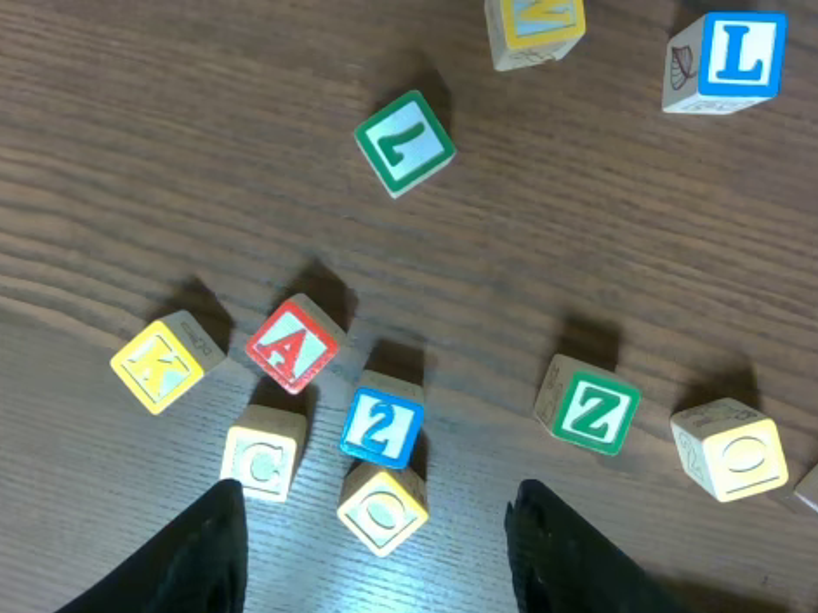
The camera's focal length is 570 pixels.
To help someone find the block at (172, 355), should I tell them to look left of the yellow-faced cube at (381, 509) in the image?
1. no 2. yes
2
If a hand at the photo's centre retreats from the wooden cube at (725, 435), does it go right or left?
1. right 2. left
2
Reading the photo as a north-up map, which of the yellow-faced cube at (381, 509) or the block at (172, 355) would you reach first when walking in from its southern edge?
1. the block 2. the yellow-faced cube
2
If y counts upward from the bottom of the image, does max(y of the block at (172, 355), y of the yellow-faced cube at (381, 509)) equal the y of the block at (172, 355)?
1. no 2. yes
2
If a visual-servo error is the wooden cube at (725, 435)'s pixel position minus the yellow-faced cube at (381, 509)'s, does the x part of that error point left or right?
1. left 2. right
2
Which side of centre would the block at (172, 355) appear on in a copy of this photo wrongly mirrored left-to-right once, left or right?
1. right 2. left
1
